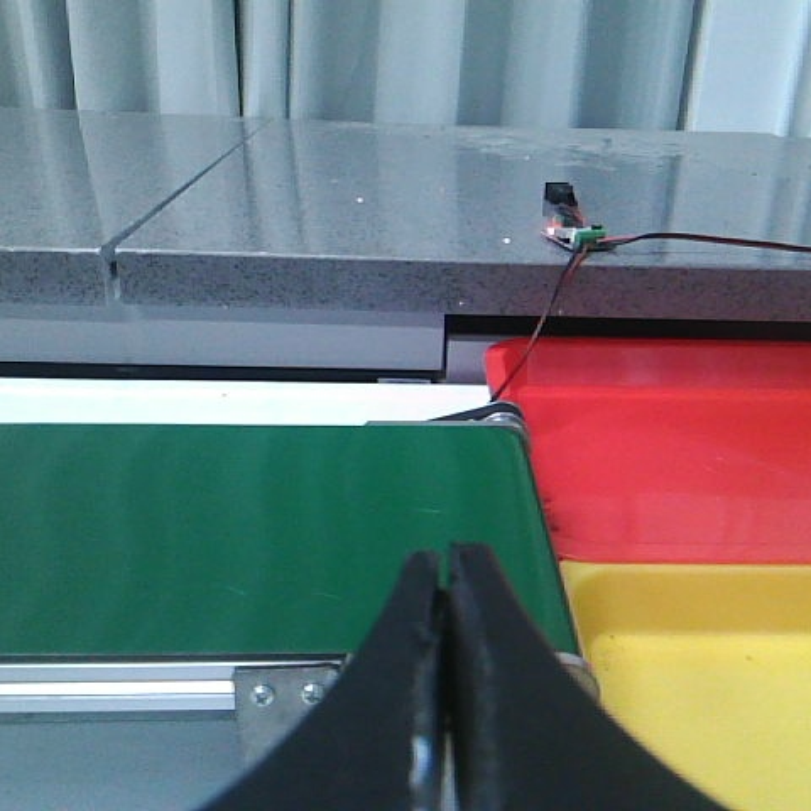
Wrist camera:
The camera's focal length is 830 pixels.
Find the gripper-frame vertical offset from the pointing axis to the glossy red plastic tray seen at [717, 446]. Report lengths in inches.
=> 6.0 down
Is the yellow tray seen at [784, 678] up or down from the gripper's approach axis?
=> down
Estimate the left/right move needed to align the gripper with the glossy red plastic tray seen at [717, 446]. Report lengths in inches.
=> 6.7 right
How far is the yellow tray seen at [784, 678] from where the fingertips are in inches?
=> 11.3
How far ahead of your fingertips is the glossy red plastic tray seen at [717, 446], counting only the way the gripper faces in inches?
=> 15.2
